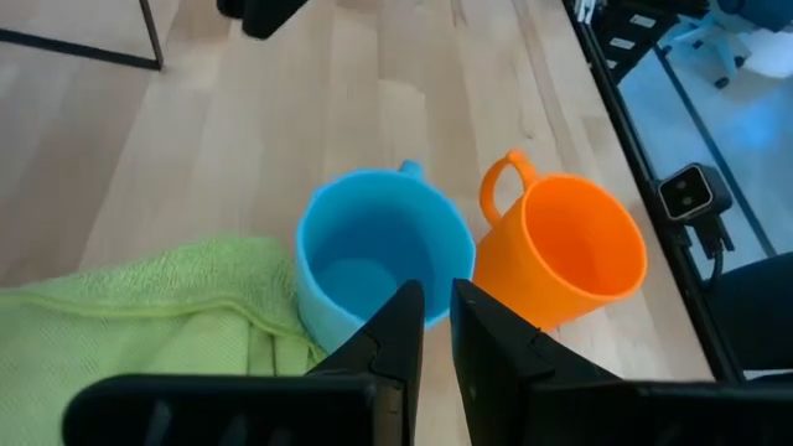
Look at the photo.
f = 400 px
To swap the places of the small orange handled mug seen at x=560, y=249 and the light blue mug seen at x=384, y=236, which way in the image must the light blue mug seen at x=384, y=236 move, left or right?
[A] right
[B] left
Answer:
[A] right
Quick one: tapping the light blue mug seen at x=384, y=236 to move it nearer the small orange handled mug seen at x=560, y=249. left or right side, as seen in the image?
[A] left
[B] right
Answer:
[A] left
